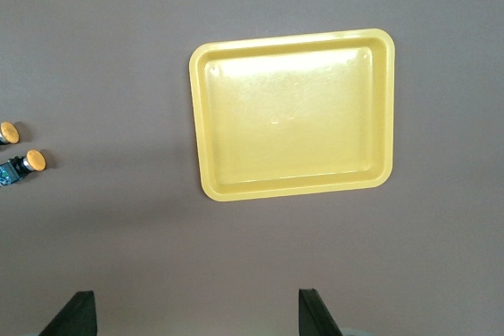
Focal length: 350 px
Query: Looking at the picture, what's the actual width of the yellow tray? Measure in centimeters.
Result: 33.6
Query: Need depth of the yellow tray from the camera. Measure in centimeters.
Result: 55.4
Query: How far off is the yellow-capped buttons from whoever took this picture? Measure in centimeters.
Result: 58.4
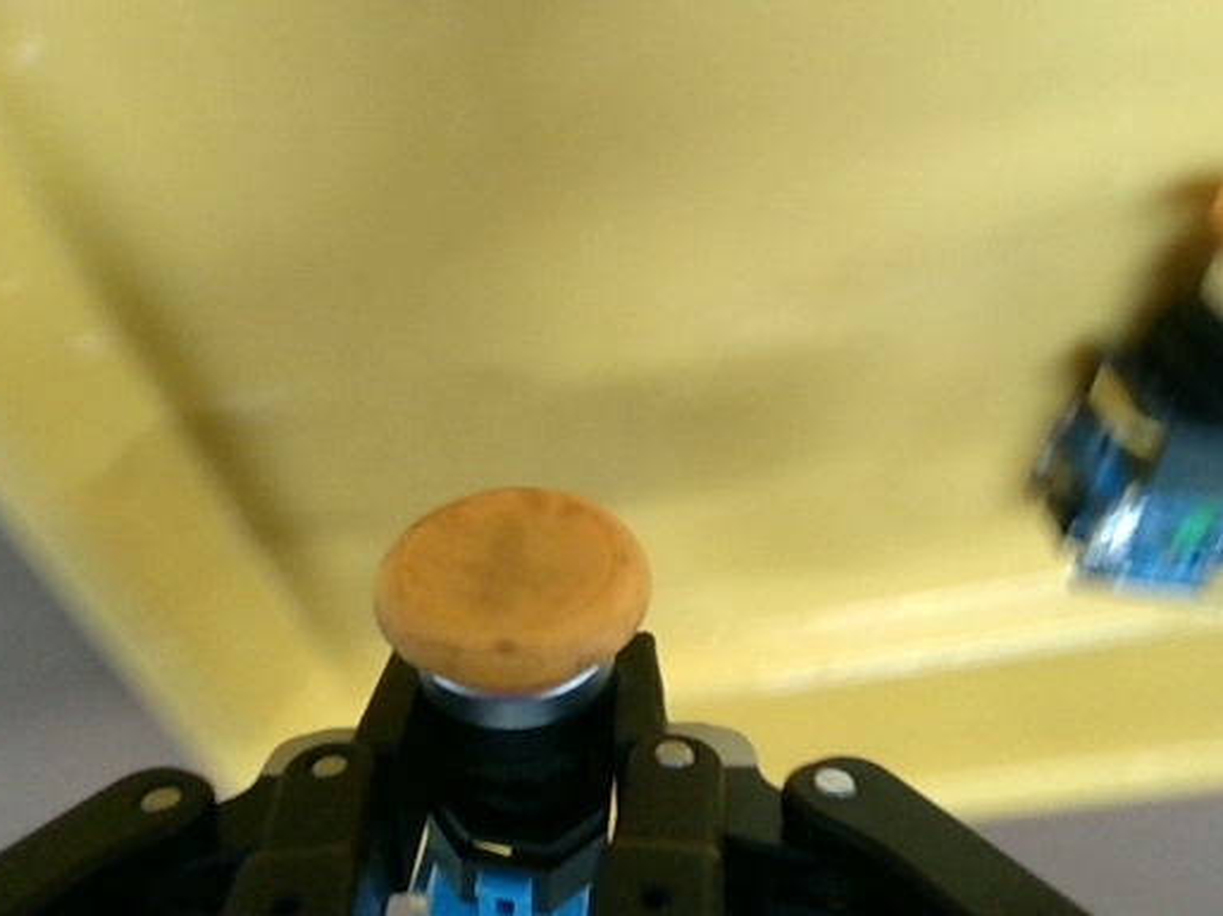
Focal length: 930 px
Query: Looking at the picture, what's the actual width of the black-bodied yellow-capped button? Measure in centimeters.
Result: 3.9
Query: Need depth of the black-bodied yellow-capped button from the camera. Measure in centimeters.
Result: 12.6
